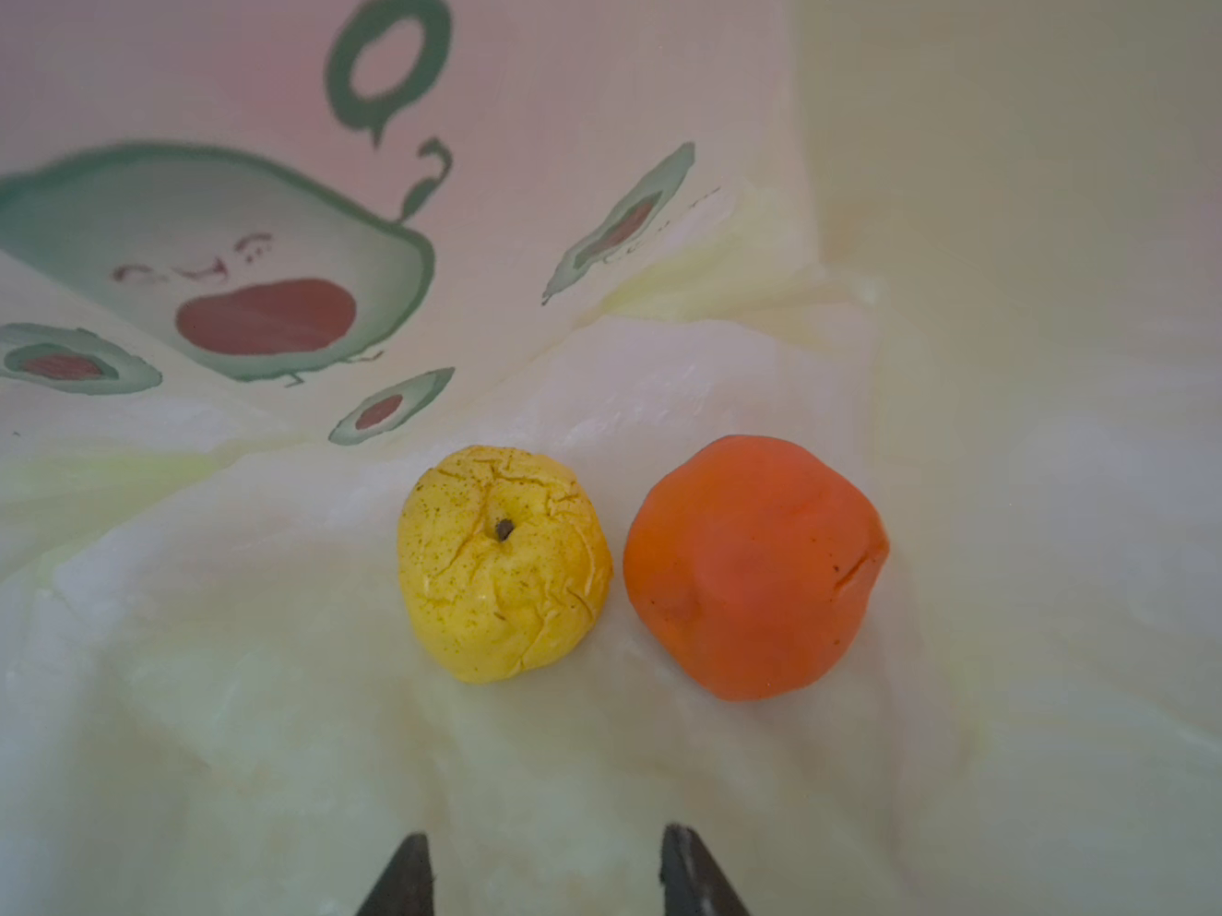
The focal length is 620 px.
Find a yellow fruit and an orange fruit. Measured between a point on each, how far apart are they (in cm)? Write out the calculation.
Yellow fruit: pixel (504, 563), depth ≈ 18.5 cm
Orange fruit: pixel (752, 567), depth ≈ 17.1 cm
Offset across the image ≈ 6.9 cm
Depth offset = 18.5 − 17.1 = 1.4 cm
Straight-line distance = √(offset across the image² + depth offset²) = √(6.9² + 1.4²) = 7.0 cm
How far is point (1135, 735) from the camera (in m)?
0.193
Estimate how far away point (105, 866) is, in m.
0.191
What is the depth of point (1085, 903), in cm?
16.7
